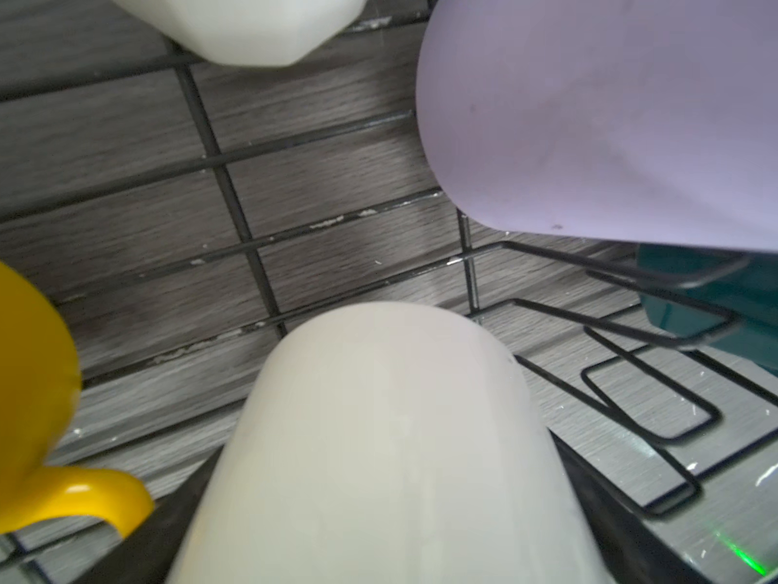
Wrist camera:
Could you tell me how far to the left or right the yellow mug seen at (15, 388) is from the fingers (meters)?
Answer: left 0.085 m
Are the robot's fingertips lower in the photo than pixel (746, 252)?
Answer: yes
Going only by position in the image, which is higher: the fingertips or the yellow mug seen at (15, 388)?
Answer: the yellow mug seen at (15, 388)
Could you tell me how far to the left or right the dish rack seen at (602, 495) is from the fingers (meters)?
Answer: right 0.049 m
